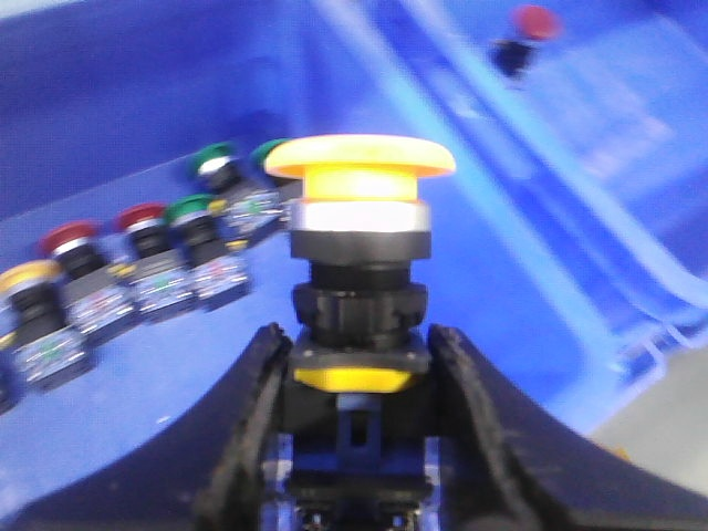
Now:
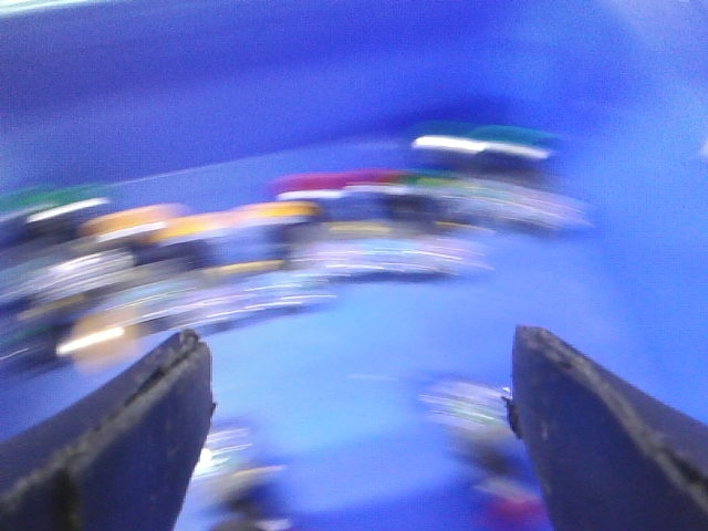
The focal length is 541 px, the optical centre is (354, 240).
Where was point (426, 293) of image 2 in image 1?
[175, 323]
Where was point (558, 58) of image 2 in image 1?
[237, 67]
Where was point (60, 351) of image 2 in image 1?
out of view
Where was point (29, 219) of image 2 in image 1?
out of view
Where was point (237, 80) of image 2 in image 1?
out of view
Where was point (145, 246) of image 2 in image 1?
out of view
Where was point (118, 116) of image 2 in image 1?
out of view
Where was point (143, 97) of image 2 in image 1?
out of view
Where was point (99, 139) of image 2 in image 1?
out of view
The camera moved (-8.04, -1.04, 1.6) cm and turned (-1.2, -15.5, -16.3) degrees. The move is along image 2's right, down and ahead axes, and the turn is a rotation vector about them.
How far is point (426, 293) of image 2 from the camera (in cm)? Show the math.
Same point in image 1: (175, 323)
Lens distortion: small
With the camera's turn undone = (175, 323) rotated by (1.2, 15.5, 16.3) degrees = (312, 277)
Disparity in x = 312 - 426 = -114 px
Pixels from centre = 312 - 354 = -42 px
Depth = (focal length * move right - pixels from centre * move ahead) / disparity = (541 * (-8.04) - (-42) * 1.6) / (-114) = (-4349.64 - (-67.2)) / (-114) = -4282.44 / (-114) = 37.6 cm
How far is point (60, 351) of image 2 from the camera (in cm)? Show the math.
Same point in image 1: out of view, so can't triangulate
Estimated depth ~ 33.8 cm
